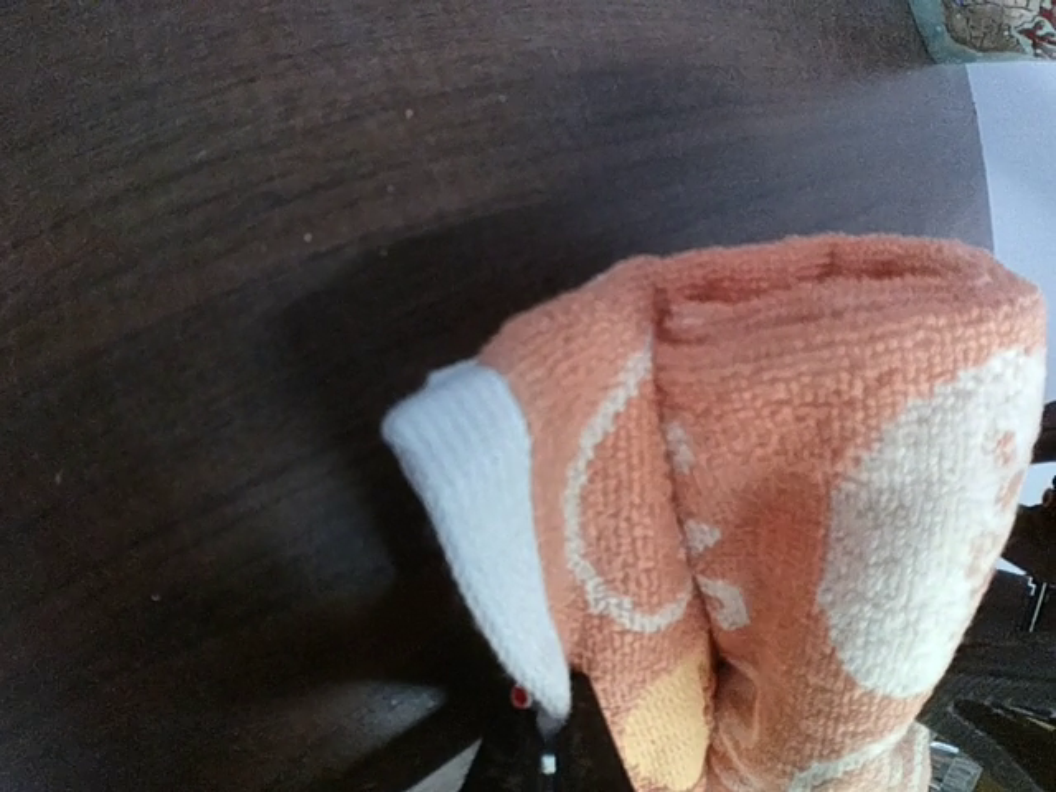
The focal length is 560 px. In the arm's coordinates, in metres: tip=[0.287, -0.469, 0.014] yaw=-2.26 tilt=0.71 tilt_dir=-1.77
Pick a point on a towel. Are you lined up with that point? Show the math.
Towel: pixel (716, 485)
Where the gripper would land if lowered straight down: (529, 686)
Gap right in the image ≈ 0.007 m
Gap up in the image ≈ 0.045 m
Image right, in the arm's axes = (cos(yaw), sin(yaw)) = (cos(-2.26), sin(-2.26)) = (-0.636, -0.772)
Image up, in the arm's axes = (-sin(yaw), cos(yaw)) = (0.772, -0.636)
Move = gap right · image right + gap up · image up = 0.007 · (-0.636, -0.772) + 0.045 · (0.772, -0.636) = (0.030, -0.034) m
New position = tip + move = (0.287, -0.469) + (0.030, -0.034) = (0.317, -0.503) m
Distance to move = √(0.030² + (-0.034)²) = 0.045 m
Lined up (within 0.02 m)? 0.045 ≥ 0.02, so no
